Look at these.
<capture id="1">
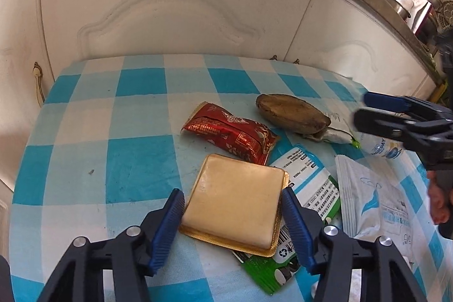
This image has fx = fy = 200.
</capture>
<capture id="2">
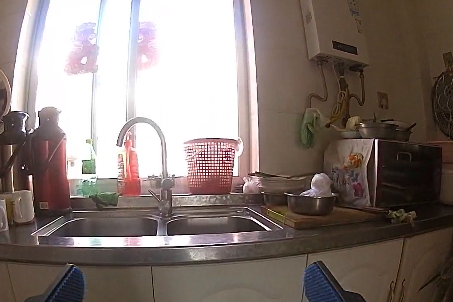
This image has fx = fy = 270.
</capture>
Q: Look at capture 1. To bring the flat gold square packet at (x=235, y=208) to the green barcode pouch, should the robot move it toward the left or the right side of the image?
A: Right.
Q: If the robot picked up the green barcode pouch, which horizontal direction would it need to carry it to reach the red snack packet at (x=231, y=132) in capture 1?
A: Left.
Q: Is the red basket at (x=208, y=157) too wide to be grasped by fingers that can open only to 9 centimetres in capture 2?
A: Yes.
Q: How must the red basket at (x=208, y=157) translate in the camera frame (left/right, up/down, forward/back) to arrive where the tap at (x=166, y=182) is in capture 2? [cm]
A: Left: 15.5 centimetres / down: 10.4 centimetres / back: 8.5 centimetres.
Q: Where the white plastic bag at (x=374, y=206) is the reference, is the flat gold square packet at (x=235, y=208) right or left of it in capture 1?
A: Left.
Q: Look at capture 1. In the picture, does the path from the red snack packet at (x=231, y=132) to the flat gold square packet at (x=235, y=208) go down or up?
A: Down.
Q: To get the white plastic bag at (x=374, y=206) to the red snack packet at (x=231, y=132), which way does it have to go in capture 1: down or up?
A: Up.
